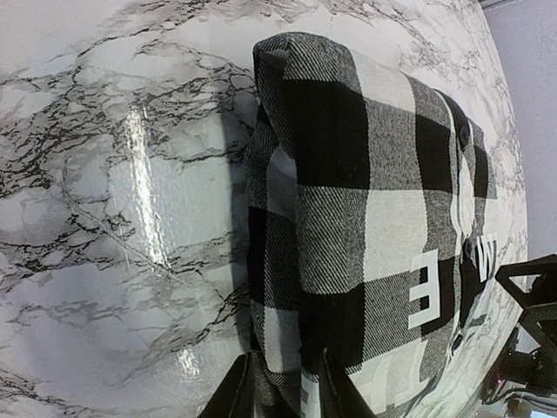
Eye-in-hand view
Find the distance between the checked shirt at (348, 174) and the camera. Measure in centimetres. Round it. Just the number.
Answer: 10
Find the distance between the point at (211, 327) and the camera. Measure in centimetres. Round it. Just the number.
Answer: 13
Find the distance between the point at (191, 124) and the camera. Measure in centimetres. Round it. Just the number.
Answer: 12
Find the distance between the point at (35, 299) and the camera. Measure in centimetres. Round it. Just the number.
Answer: 9
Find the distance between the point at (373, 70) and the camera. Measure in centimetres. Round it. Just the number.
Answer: 11
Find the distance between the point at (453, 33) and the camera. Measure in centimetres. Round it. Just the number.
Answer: 30
